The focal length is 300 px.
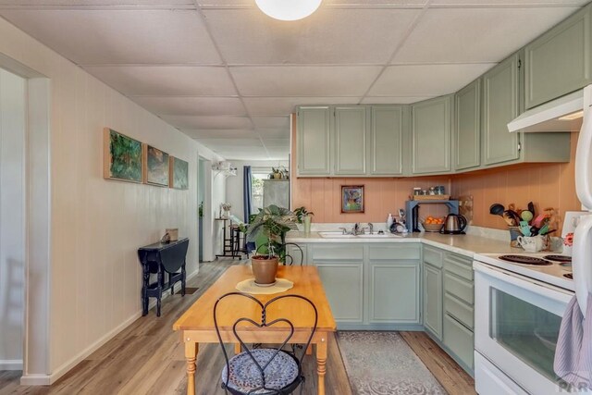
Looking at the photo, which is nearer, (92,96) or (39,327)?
(39,327)

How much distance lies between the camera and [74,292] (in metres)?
2.25

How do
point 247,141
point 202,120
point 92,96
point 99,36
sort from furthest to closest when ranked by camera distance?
point 247,141, point 202,120, point 92,96, point 99,36

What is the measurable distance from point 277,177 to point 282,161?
2703 millimetres

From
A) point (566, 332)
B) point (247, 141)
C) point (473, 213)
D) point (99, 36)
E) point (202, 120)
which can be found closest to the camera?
point (566, 332)

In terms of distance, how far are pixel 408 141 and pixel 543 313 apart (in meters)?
2.11

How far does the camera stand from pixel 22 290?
2.13 metres

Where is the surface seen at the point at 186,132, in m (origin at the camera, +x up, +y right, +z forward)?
(0.97, -1.64, 4.45)

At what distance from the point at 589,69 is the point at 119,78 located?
3.19 meters

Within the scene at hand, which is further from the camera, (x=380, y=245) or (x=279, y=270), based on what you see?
(x=380, y=245)

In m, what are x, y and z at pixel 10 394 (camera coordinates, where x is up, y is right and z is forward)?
(-1.27, -1.85, 1.92)

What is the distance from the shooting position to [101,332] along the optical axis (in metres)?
2.58

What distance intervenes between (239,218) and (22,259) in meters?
5.23

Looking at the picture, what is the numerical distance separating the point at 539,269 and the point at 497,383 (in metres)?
0.72

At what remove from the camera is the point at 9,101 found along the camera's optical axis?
7.19ft

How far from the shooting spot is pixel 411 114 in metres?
3.19

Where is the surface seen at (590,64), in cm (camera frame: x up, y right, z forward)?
(70, 154, 155)

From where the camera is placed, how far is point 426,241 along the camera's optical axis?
2.71 meters

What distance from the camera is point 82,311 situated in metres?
2.34

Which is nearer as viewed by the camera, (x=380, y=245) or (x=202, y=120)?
(x=380, y=245)

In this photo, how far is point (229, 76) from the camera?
2.42 meters

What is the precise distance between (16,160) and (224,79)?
164 centimetres

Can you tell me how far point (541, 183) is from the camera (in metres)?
2.21
